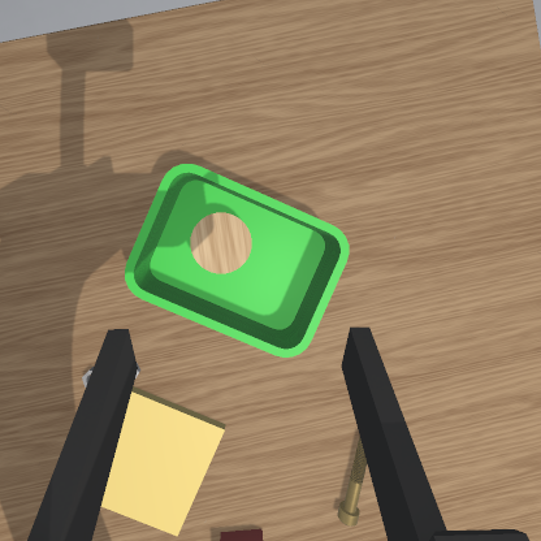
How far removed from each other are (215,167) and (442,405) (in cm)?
31.0

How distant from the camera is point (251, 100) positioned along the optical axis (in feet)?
1.075

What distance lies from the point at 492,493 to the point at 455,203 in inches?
11.13

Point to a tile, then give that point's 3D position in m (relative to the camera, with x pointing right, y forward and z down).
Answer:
(160, 461), at (-0.100, 0.354, 0.171)

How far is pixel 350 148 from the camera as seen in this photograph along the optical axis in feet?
1.118

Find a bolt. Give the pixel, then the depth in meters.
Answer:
(353,489), 0.368 meters

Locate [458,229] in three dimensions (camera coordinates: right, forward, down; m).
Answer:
(0.175, 0.359, -0.040)

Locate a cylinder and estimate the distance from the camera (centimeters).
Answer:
(220,242), 31.2 centimeters

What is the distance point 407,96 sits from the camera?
13.34 inches

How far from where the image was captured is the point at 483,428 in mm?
387

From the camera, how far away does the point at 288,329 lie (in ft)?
1.142

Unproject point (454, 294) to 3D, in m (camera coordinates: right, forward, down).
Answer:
(0.172, 0.367, 0.021)

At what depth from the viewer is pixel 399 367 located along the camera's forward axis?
0.372 metres

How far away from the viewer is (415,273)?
1.185 ft

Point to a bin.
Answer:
(252,294)

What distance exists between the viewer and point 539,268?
0.370 meters

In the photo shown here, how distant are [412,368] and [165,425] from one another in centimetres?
23.5
